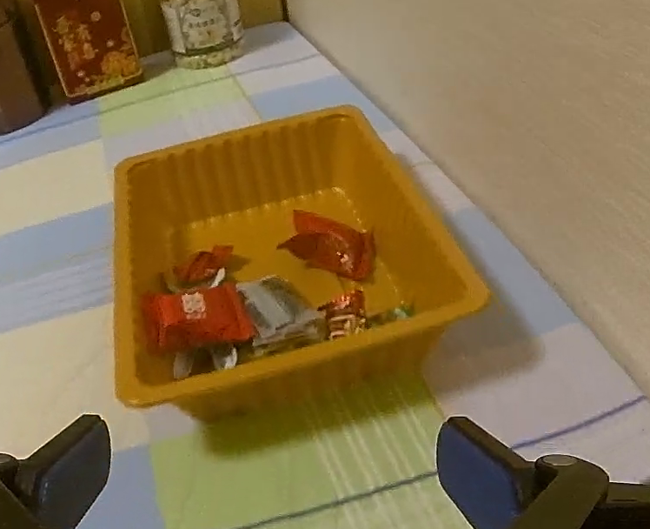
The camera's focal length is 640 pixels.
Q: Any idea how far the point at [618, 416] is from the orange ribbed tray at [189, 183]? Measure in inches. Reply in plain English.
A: Straight-line distance, the point at [618, 416] to the orange ribbed tray at [189, 183]: 14.9 inches.
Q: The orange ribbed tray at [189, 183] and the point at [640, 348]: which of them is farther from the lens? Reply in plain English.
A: Ranking the orange ribbed tray at [189, 183] and the point at [640, 348] by depth, the farther comes out as the orange ribbed tray at [189, 183].
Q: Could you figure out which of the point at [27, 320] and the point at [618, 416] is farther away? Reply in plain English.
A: Of the point at [27, 320] and the point at [618, 416], the one sitting further away is the point at [27, 320].
